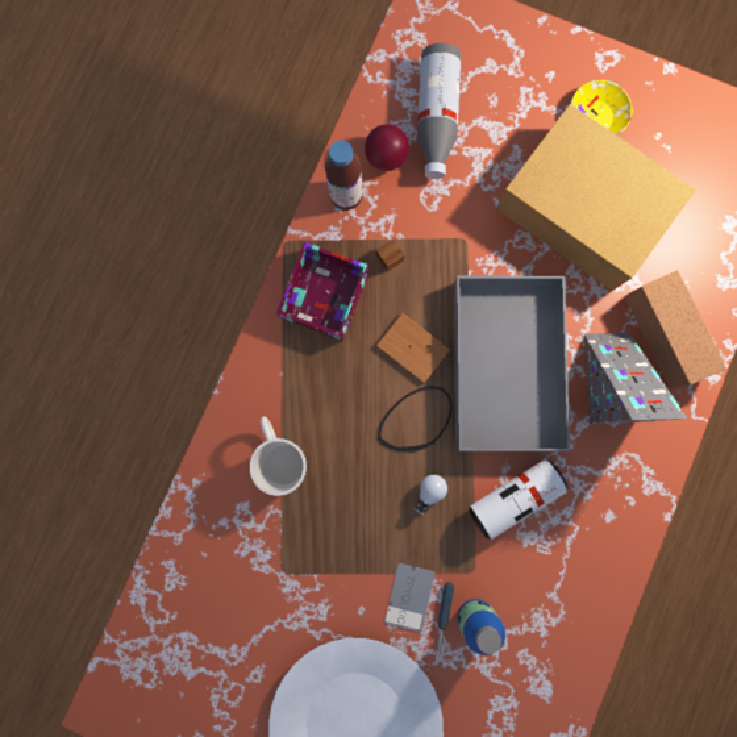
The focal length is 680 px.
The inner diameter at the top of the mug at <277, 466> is 6.9 cm.
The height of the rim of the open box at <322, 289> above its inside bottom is 3.3 cm.
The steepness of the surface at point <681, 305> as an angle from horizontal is 0 deg.
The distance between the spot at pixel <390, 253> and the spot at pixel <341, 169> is 14.8 cm.
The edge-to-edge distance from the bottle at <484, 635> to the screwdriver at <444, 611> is 1.1 cm.
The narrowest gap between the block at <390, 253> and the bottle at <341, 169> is 7.9 cm.
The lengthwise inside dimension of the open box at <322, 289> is 10.1 cm.
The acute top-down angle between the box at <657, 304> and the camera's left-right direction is 66 deg.
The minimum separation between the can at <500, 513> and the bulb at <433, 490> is 3.6 cm.
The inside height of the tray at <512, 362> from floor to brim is 4.0 cm.
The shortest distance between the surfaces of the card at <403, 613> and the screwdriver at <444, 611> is 1.6 cm.
